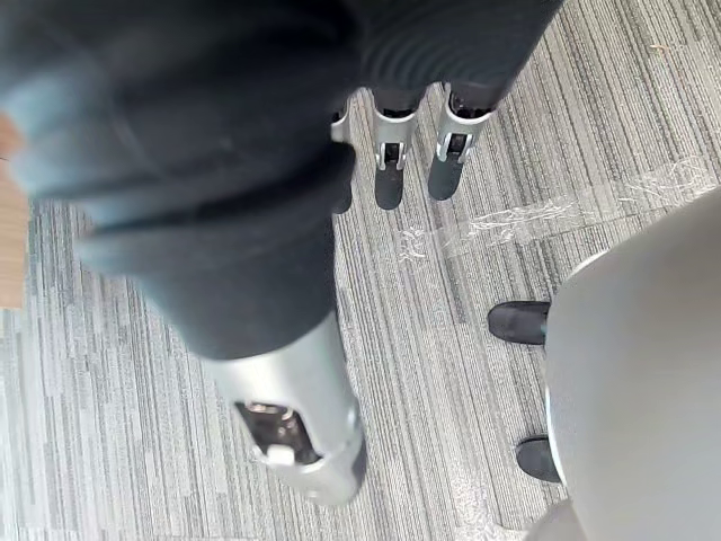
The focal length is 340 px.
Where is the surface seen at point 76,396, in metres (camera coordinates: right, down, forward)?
(-0.817, 0.334, 1.010)

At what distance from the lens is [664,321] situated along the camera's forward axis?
0.126 m

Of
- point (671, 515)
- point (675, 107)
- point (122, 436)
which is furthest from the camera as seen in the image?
point (122, 436)

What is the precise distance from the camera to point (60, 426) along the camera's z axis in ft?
3.392

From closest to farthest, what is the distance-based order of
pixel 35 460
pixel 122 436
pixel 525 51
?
pixel 525 51
pixel 122 436
pixel 35 460

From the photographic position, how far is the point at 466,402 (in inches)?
22.95

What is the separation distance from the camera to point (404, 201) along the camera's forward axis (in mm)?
645

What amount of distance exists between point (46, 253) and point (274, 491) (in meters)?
1.027

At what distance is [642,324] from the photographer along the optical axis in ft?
0.439

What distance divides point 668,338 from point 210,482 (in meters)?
0.905

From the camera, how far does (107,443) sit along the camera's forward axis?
3.066ft

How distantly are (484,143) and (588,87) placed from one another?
0.563 feet

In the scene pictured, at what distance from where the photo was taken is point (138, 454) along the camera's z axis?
0.882m

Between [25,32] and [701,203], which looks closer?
[25,32]

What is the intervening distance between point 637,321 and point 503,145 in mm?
536

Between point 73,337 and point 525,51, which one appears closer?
point 525,51

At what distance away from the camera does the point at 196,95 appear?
3.4cm

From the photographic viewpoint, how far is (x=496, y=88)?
101mm

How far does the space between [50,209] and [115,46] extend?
140.9 cm

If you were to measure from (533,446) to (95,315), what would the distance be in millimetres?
1147

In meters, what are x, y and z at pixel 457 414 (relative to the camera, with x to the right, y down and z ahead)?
(0.184, 0.224, 0.587)

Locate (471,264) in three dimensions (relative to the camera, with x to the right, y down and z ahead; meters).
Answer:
(0.210, -0.034, 0.593)

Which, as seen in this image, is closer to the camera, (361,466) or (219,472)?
(361,466)
